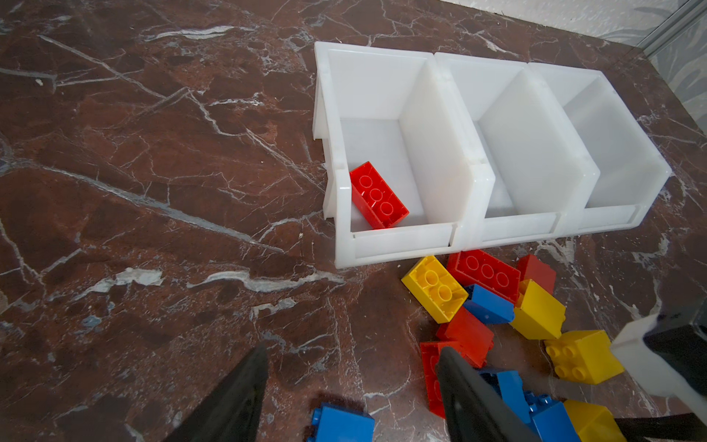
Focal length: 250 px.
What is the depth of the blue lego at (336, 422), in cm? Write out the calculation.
Actual size ≈ 4.4 cm
Edge pixels: (311, 422), (374, 422)
Size in the image = 374 − 311 = 63 px
Distance = focal length × actual size ÷ size in the image = 250 × 4.4 ÷ 63 = 17.5 cm
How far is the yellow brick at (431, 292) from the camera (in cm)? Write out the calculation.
Actual size ≈ 3.7 cm
Edge pixels: (421, 303), (451, 275)
Size in the image = √((451 − 421)² + (303 − 275)²) = 41 px
Distance = focal length × actual size ÷ size in the image = 250 × 3.7 ÷ 41 = 22.6 cm
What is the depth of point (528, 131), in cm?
27.8
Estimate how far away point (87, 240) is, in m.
0.20
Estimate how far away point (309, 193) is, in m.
0.25
